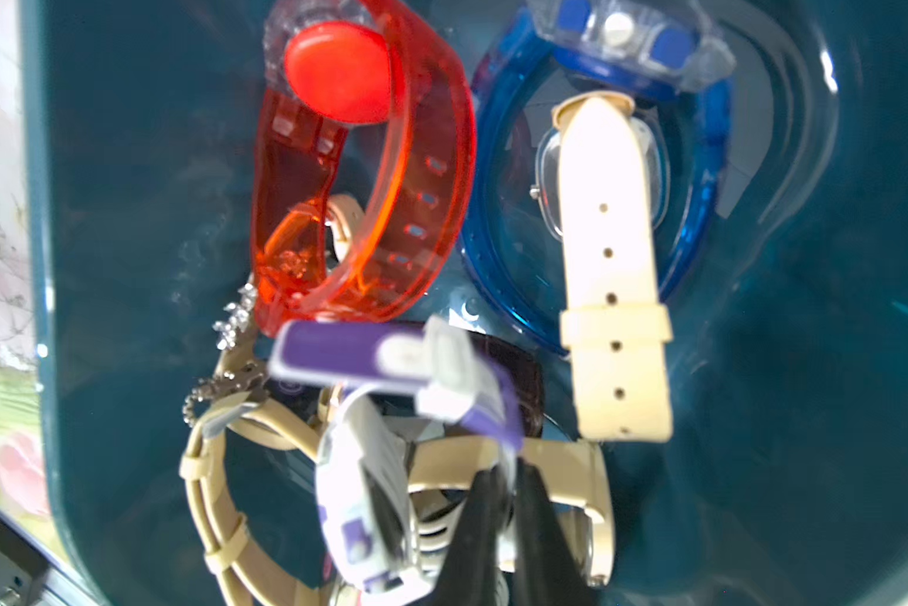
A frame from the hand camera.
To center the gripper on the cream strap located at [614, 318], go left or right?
right
